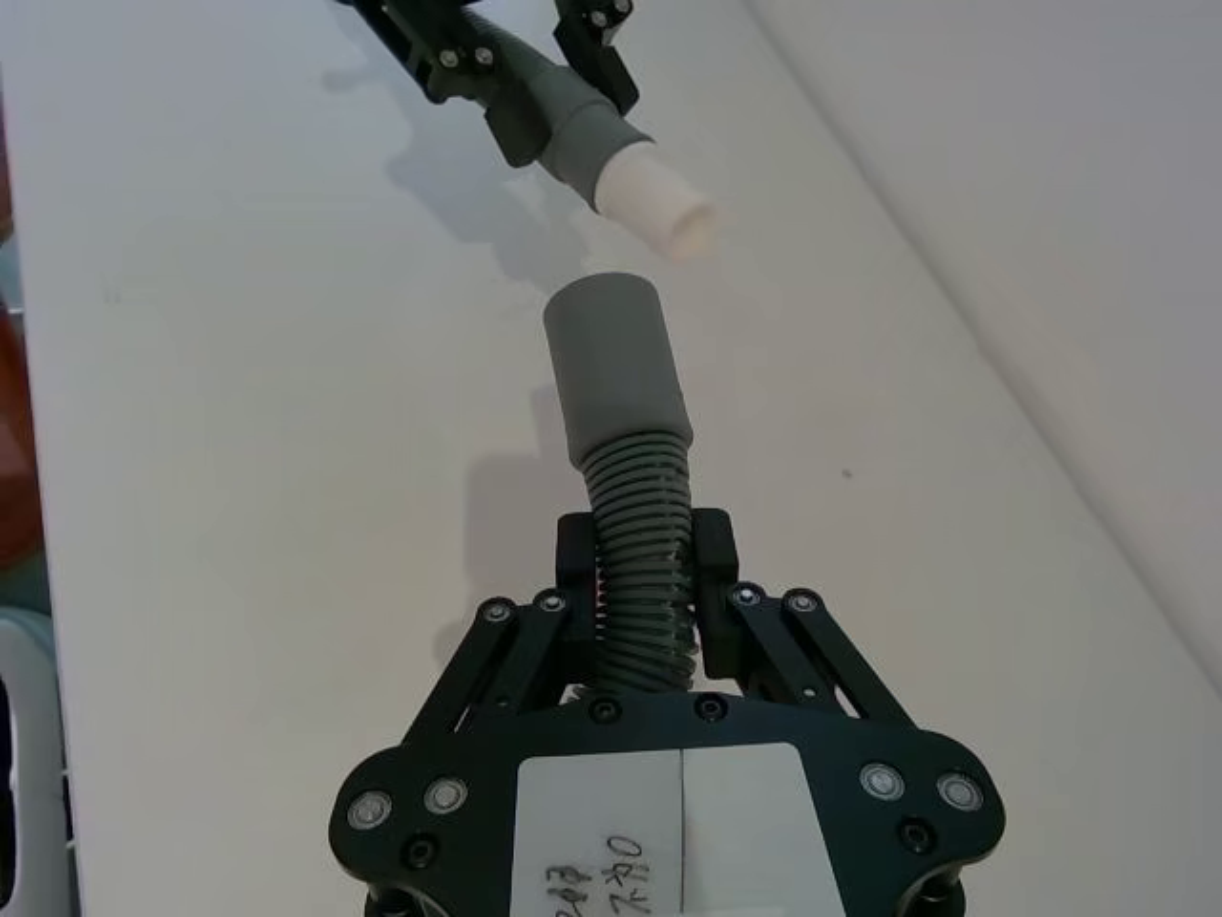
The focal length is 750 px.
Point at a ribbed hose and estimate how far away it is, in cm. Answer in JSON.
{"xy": [634, 472], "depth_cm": 16.8}
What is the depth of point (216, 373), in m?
0.314
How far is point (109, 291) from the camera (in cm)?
31.9
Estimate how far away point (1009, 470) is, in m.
0.426
